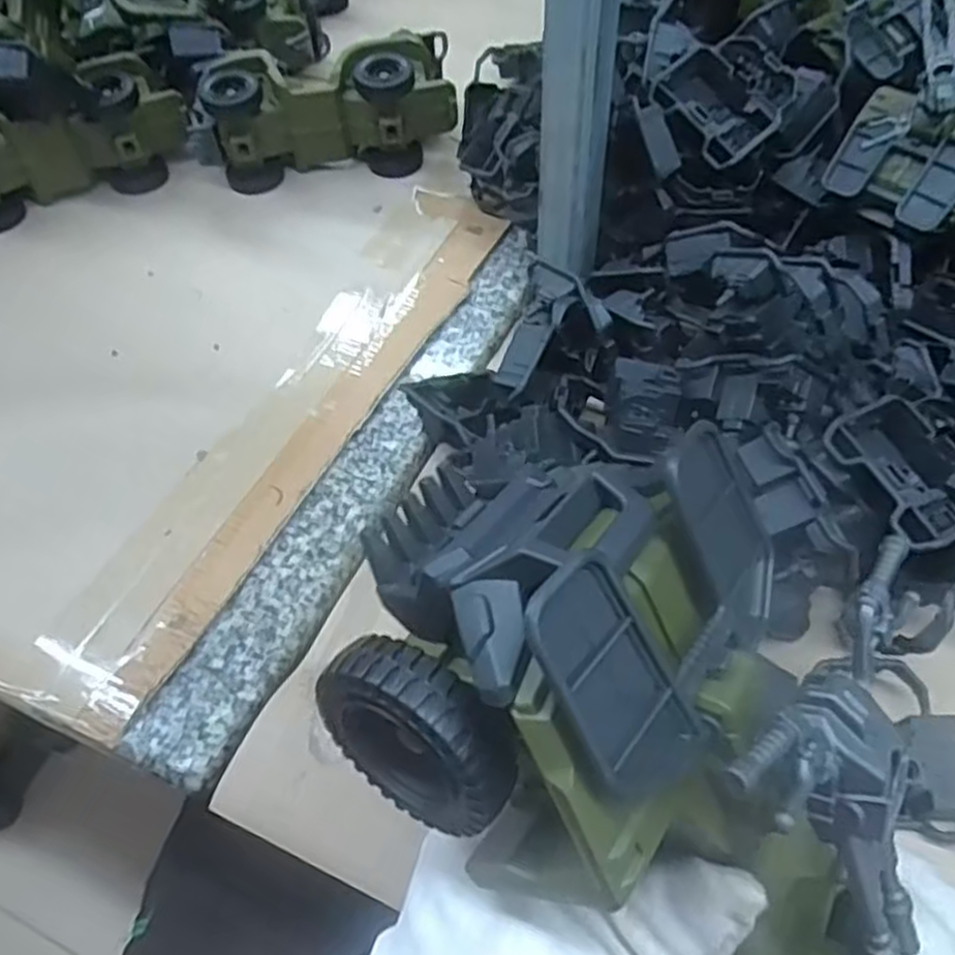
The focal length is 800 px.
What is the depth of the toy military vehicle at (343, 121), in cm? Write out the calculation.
Edges: (211, 128), (456, 97)
Real span ≈ 19.6 cm
Span in the image = √((456 − 211)² + (128 − 97)²) = 247 px
Depth = focal length × real span ÷ span in the image = 800 × 19.6 ÷ 247 = 63.5 cm
